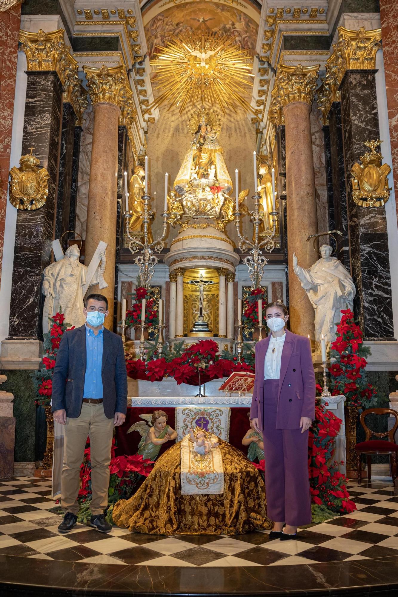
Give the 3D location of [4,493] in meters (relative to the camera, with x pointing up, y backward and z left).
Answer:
(-2.17, -5.64, 2.18)

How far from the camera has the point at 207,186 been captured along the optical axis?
11125 mm

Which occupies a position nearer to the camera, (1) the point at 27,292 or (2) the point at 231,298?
(1) the point at 27,292

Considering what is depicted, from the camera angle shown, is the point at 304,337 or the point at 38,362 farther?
the point at 38,362

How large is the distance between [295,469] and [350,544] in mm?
654

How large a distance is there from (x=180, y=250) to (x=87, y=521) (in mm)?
6011

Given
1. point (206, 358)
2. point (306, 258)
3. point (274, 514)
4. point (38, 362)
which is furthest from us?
point (306, 258)

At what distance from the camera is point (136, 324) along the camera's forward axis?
28.6 feet

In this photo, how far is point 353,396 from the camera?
23.0 feet

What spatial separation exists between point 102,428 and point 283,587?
6.17 feet

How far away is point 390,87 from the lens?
8641 millimetres

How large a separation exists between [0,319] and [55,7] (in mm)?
6285

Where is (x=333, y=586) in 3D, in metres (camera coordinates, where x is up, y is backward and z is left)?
(-1.61, -2.83, -0.75)

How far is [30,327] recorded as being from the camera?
8172 millimetres

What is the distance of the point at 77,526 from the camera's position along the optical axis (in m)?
4.23

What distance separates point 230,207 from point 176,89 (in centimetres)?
573

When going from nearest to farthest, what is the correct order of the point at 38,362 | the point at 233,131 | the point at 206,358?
the point at 206,358 < the point at 38,362 < the point at 233,131

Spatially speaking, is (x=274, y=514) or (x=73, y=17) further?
(x=73, y=17)

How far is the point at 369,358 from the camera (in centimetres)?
773

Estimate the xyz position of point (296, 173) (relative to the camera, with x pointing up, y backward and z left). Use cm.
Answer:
(249, -1012, -195)

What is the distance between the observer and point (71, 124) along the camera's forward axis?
10789 mm

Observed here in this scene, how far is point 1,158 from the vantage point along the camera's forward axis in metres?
8.68

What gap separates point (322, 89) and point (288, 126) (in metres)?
1.20
